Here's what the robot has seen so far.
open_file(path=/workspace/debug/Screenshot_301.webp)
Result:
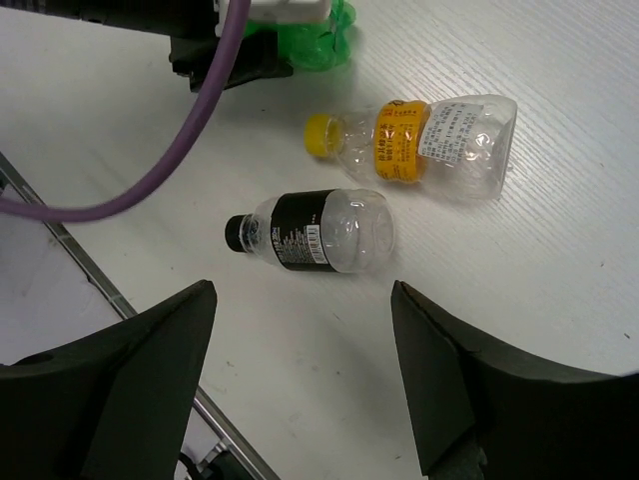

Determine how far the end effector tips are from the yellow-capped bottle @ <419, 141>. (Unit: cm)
14.9 cm
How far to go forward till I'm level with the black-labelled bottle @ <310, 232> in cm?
9.4 cm
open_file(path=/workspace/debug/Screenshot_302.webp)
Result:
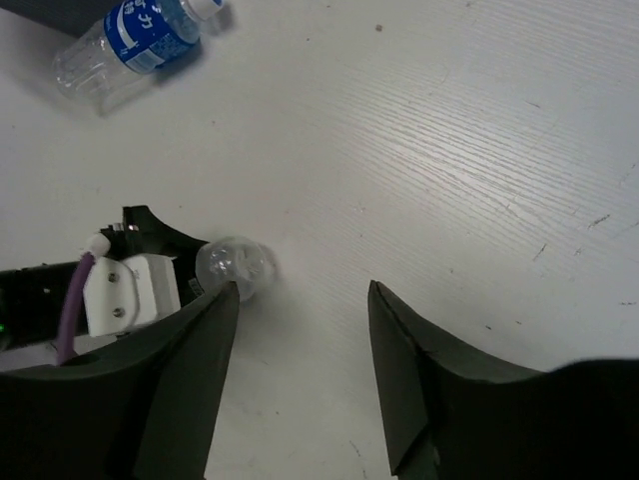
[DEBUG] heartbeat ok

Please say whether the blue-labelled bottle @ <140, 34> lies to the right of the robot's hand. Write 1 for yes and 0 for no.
0
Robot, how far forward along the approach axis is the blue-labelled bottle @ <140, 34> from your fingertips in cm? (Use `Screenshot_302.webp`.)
31.2 cm
